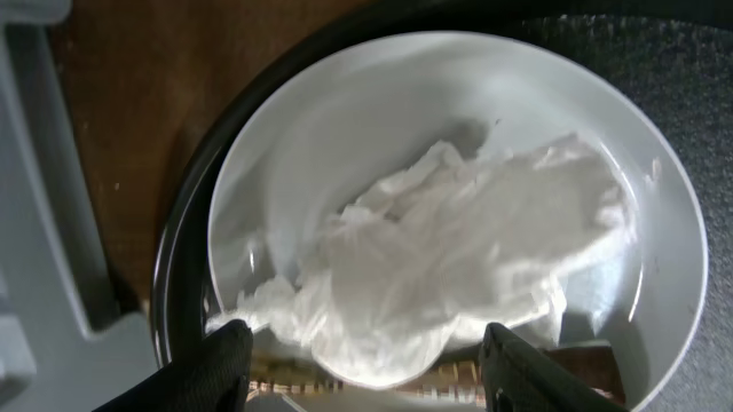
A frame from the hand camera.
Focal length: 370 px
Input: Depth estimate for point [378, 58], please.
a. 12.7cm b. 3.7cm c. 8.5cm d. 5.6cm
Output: a.
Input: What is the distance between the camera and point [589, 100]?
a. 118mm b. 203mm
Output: a.
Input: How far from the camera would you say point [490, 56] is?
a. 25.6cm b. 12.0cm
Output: b.
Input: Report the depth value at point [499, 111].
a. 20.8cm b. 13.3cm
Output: b.
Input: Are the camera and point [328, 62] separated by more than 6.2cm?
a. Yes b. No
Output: a.
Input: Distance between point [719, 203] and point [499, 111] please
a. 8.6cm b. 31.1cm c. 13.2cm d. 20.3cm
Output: a.
